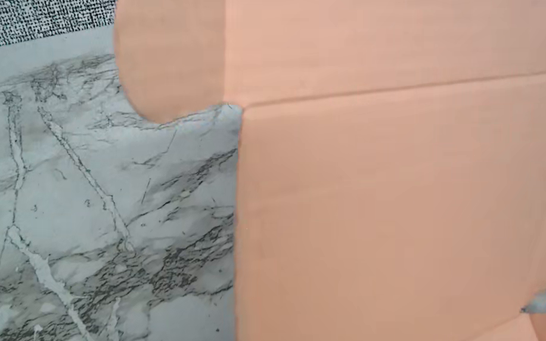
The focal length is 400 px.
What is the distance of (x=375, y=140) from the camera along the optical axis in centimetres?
10.9

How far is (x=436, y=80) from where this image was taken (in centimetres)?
11.3

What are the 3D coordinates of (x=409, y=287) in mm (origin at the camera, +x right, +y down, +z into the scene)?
(45, 37, 140)

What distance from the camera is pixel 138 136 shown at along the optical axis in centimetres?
29.5

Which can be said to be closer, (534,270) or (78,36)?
(534,270)

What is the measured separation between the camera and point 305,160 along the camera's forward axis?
9.9 cm

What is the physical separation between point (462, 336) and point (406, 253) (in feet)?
0.203

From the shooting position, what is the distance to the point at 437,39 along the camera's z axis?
0.352 ft

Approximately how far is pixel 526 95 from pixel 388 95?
2.30 inches

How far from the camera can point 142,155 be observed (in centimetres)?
28.1

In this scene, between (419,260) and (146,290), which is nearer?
(419,260)

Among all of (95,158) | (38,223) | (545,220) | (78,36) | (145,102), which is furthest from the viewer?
(78,36)

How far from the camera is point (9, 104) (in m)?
0.318

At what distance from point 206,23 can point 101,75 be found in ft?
1.026

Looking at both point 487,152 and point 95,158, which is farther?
point 95,158

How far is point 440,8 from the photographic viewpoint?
0.105 m

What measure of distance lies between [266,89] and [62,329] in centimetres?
17.9

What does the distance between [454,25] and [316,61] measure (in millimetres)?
43

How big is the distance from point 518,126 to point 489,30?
0.039m

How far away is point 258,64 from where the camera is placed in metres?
0.083

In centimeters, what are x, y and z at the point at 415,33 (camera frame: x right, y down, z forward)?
(3.5, -3.2, 10.3)

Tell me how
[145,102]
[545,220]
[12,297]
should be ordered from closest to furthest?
[145,102] < [545,220] < [12,297]

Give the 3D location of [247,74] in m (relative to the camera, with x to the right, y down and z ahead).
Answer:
(-0.005, -0.019, 0.082)
